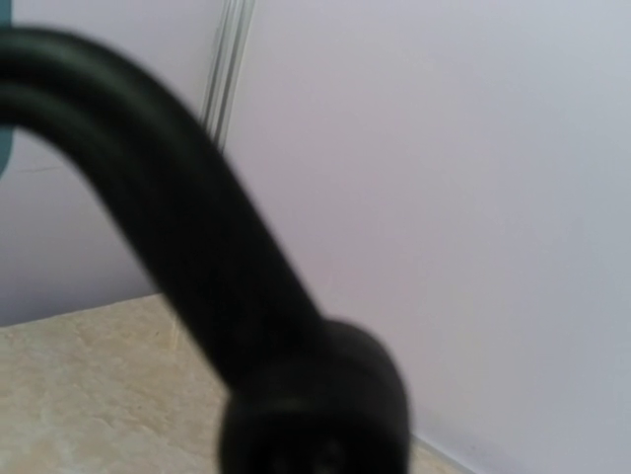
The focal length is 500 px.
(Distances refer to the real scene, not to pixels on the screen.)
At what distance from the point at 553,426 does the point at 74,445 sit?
0.465 meters

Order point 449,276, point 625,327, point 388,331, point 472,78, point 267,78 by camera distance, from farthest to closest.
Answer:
point 267,78
point 388,331
point 449,276
point 472,78
point 625,327

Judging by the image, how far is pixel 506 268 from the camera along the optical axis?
487 millimetres

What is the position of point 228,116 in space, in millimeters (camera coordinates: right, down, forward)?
(-120, -175, 715)

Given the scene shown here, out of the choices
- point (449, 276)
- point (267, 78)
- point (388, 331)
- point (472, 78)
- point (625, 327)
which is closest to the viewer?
point (625, 327)

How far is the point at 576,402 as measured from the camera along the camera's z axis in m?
0.451

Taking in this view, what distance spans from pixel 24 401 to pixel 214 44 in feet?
1.704

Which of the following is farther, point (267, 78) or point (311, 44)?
point (267, 78)

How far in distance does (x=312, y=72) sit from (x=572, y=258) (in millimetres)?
376

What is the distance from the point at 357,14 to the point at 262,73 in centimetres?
16.4

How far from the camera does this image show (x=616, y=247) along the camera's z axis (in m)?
0.417

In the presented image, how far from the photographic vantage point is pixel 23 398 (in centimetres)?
44.3

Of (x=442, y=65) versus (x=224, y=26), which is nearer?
(x=442, y=65)

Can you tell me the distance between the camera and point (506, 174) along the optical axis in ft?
1.569

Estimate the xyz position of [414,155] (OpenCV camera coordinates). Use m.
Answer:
(0.113, -0.089, 0.540)

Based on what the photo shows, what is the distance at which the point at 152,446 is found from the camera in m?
0.437

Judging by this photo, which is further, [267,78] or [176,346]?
[267,78]

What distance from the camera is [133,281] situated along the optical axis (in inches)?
28.74

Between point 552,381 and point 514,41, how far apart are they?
1.113 ft

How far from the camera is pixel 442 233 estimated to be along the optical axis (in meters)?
0.529

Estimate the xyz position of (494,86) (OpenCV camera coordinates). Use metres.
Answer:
(0.184, -0.150, 0.475)

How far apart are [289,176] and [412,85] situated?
0.206 metres

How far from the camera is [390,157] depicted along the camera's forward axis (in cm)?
56.0
